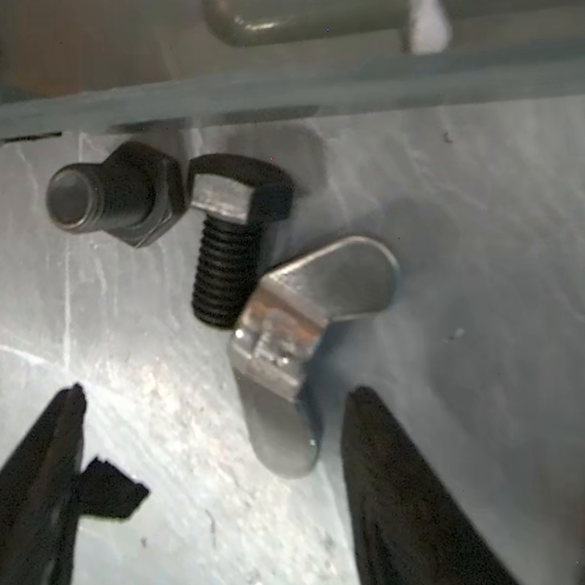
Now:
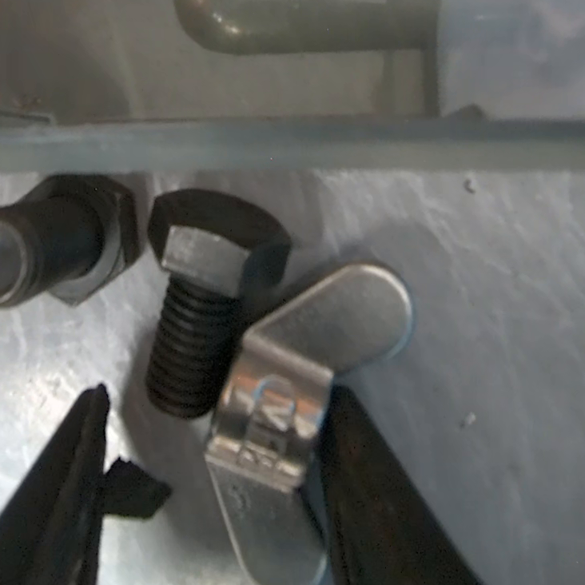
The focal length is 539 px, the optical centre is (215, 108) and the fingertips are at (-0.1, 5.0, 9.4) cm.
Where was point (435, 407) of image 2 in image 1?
[427, 323]
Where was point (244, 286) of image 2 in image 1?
[253, 215]
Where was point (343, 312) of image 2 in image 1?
[341, 272]
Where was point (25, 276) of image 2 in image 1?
[92, 207]
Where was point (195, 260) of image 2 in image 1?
[214, 198]
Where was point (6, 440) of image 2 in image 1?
[95, 357]
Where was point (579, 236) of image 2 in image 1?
[546, 173]
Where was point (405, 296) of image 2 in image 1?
[393, 259]
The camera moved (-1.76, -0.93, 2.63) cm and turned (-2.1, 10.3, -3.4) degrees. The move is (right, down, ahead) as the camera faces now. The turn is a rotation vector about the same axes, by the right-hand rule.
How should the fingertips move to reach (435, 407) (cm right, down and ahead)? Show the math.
Same point in image 1: (427, 323)
Lens distortion: small
Corrected for the turn = (427, 323) rotated by (2.1, -10.3, 3.4) degrees = (308, 299)
Shift in x = 308 − 435 = -127 px
Pixels from centre = 308 − 215 = 93 px
Depth = (focal length × move right − pixels from centre × move ahead) / shift = (539 × (-1.76) − 93 × 2.63) / (-127) = (-948.64 − 244.59) / (-127) = -1193.23 / (-127) = 9.4 cm
Right of the camera ≈ 3.8 cm
Down from the camera ≈ 4.9 cm
From the fingertips = (right, down, depth) − fingertips = (3.8, 4.9, 9.4) − (-0.1, 5.0, 9.4) = (3.9, -0.1, 0.0) cm
Between the fingers? maybe
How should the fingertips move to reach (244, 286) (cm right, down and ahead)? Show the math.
Same point in image 1: (253, 215)
Lens distortion: small
Corrected for the turn = (253, 215) rotated by (2.1, -10.3, 3.4) degrees = (150, 194)
Shift in x = 150 − 244 = -94 px
Pixels from centre = 150 − 215 = -65 px
Depth = (focal length × move right − pixels from centre × move ahead) / shift = (539 × (-1.76) − (-65) × 2.63) / (-94) = (-948.64 − (-170.95)) / (-94) = -777.69 / (-94) = 8.3 cm
Right of the camera = (x − centre x) × depth / focal length = (244 − 215) × 8.3 / 539 = 0.4 cm
Down from the camera = (y − centre y) × depth / focal length = (286 − 108) × 8.3 / 539 = 2.7 cm
From the fingertips = (right, down, depth) − fingertips = (0.4, 2.7, 8.3) − (-0.1, 5.0, 9.4) = (0.5, -2.3, -1.1) cm
Between the fingers? no
